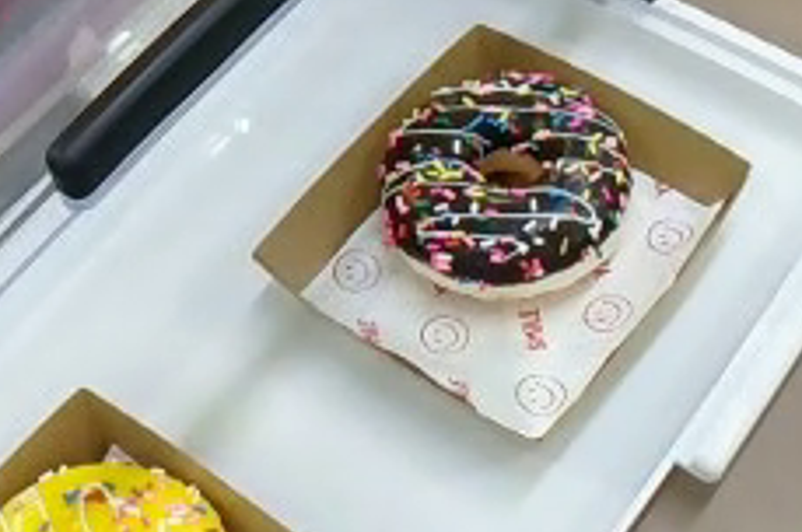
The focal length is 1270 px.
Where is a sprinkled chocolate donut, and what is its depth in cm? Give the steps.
Location: (506, 180)
Opposite edges: (383, 185), (632, 185)
Size in pixels = 632 - 383 = 249 px
True size ≈ 9.1 cm
Depth = focal length · true size / size in pixels = 1270 · 9.1 / 249 = 46.4 cm
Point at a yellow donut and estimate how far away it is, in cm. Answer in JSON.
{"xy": [131, 523], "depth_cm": 40.9}
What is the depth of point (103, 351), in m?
0.475
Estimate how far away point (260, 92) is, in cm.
53.1
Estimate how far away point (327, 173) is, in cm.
47.3
